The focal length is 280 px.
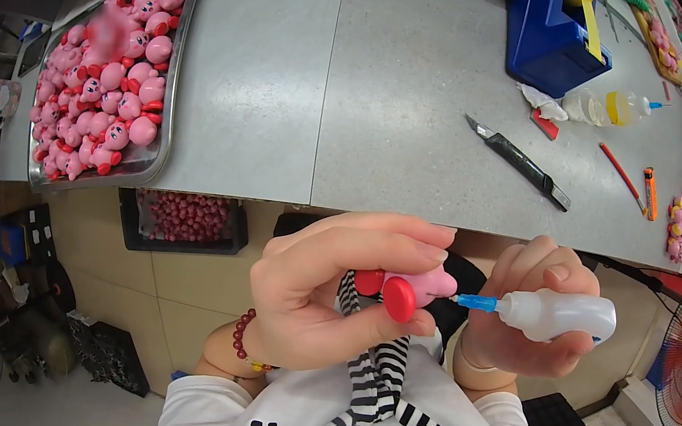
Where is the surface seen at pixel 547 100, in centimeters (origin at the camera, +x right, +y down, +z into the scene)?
(19.7, -11.4, 19.4)

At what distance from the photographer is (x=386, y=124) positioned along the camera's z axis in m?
0.223

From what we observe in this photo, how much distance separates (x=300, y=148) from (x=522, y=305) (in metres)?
0.197

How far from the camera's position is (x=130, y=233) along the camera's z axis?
952mm

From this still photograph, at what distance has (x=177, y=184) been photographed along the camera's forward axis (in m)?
0.231

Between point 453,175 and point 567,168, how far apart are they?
0.483ft

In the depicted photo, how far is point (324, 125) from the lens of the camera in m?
0.224

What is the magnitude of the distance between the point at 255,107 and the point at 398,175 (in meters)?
0.137

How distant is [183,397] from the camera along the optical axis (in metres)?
0.186

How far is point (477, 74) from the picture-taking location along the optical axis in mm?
213

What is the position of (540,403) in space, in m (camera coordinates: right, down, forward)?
(1.225, 1.123, 1.032)

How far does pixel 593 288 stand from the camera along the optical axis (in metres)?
0.083

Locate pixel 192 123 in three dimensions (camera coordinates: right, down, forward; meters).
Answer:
(-0.137, -0.086, 0.221)

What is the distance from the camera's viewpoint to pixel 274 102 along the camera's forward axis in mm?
220

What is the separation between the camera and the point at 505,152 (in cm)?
21.6
